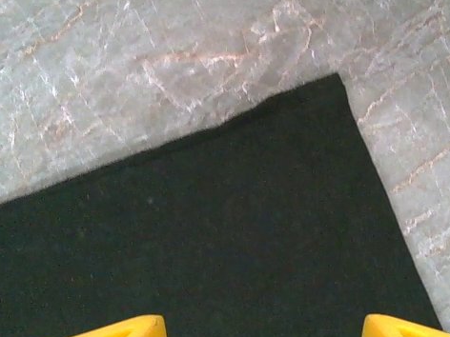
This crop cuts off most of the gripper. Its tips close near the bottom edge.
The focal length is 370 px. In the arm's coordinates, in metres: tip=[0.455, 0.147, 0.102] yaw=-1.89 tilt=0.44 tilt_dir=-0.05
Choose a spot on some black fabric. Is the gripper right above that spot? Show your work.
Black fabric: at (251, 231)
Where the gripper would land: (285, 263)
Gap right in the image ≈ -0.016 m
Gap up in the image ≈ 0.015 m
Image right, in the arm's axes = (cos(yaw), sin(yaw)) = (cos(-1.89), sin(-1.89)) = (-0.314, -0.949)
Image up, in the arm's axes = (-sin(yaw), cos(yaw)) = (0.949, -0.314)
Move = gap right * image right + gap up * image up = -0.016 * (-0.314, -0.949) + 0.015 * (0.949, -0.314) = (0.019, 0.010) m
Goal = tip + move = (0.455, 0.147) + (0.019, 0.010) = (0.474, 0.157) m
Distance to move = sqrt(0.019^2 + 0.010^2) = 0.021 m
Lined up (within 0.02 m)? 0.021 >= 0.02, so no
